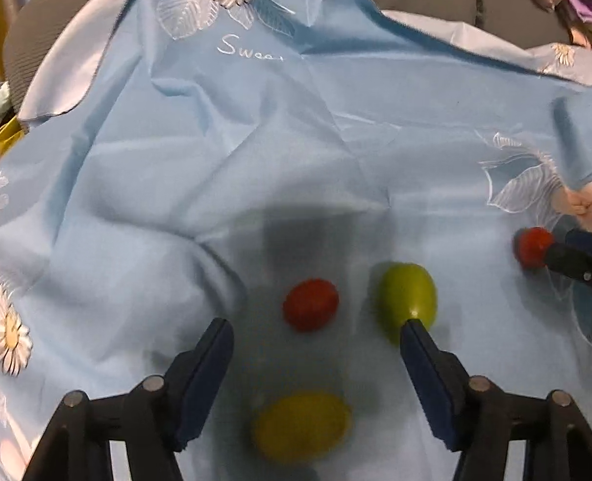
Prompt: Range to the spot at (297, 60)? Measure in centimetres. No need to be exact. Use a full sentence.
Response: Looking through the camera, the spot at (297, 60) is about 33 cm away.

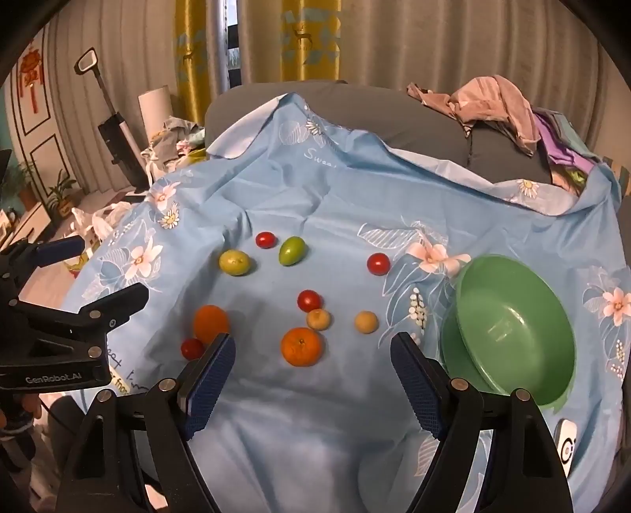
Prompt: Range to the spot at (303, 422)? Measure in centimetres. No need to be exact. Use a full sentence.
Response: Looking through the camera, the spot at (303, 422) is about 18 cm away.

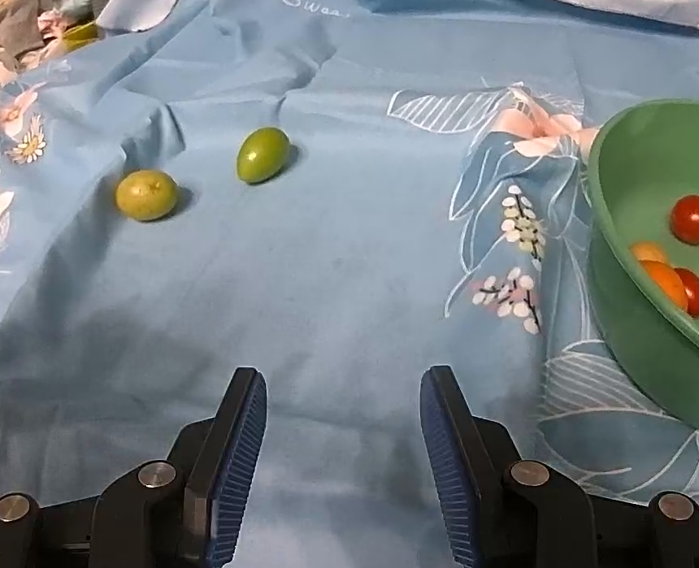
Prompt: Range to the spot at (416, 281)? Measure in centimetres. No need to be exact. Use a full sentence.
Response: Looking through the camera, the spot at (416, 281) is about 28 cm away.

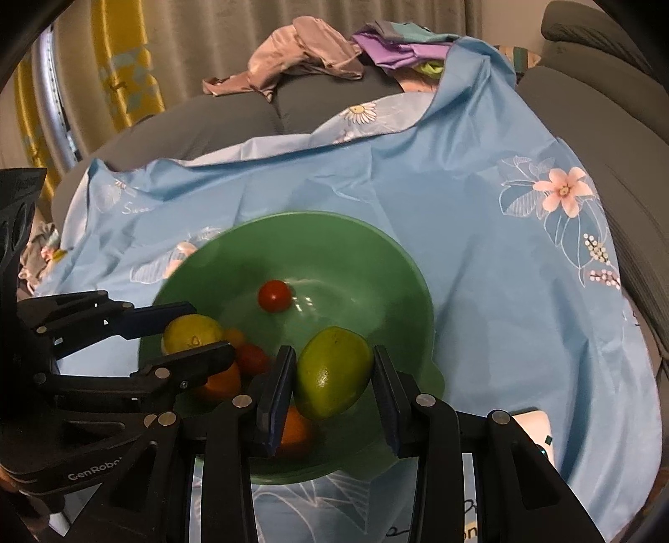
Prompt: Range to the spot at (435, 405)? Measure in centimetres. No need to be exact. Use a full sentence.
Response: Looking through the camera, the spot at (435, 405) is about 7 cm away.

